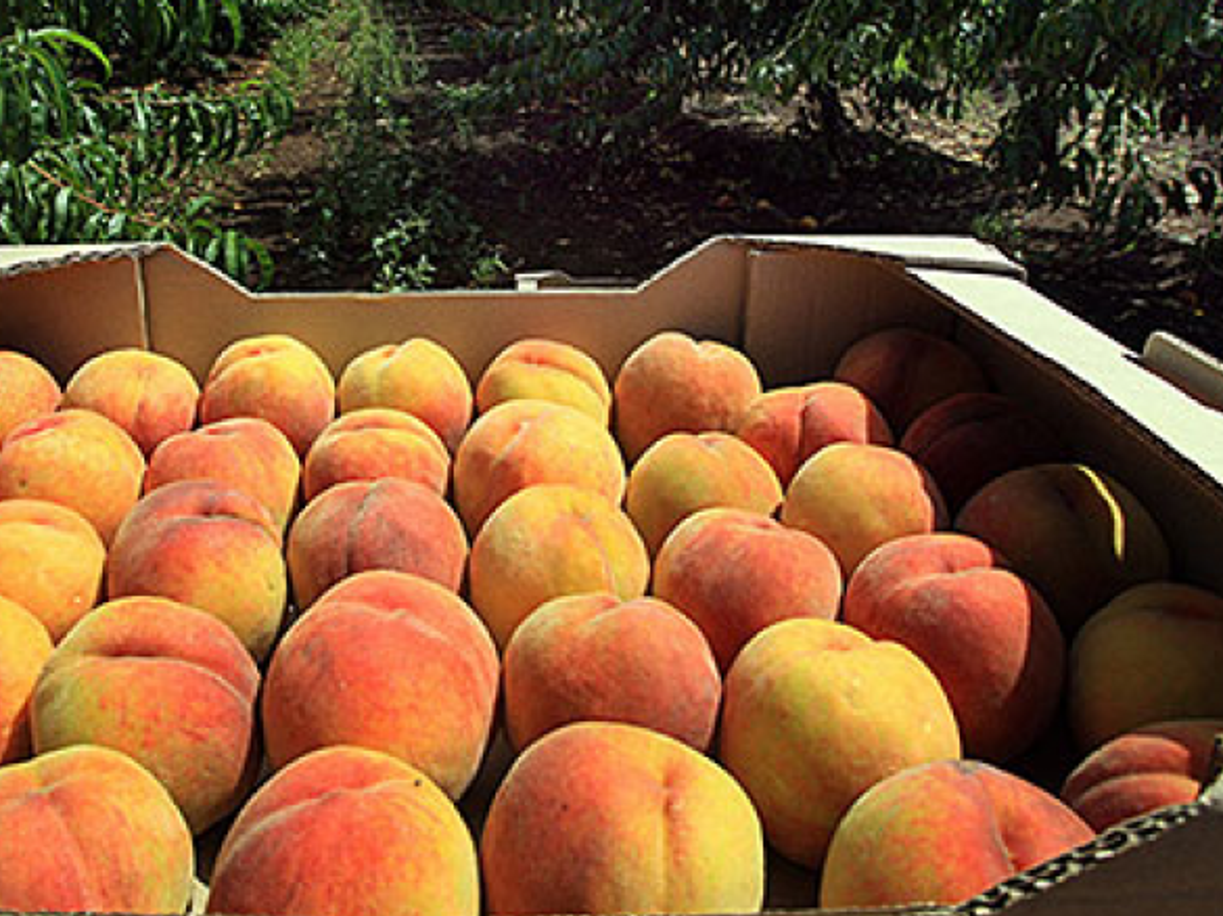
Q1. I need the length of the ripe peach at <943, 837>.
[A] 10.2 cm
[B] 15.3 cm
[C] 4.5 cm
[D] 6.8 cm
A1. [D]

